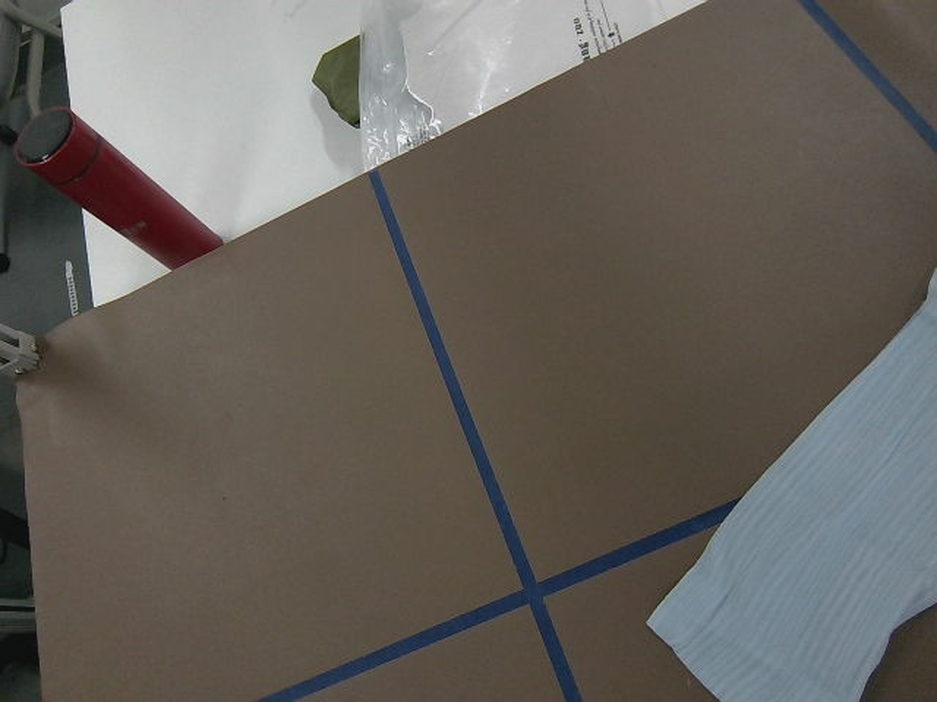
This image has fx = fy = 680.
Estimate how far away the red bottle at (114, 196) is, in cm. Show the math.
True span ≈ 6.1 cm
Edge pixels: (97, 217), (138, 168)
Apparent span = √((138 − 97)² + (217 − 168)²) = 64 px
Depth = focal length × true span / apparent span = 680 × 6.1 / 64 = 64.8 cm
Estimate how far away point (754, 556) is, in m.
0.43
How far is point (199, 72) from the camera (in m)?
0.92
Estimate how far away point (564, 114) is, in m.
0.60
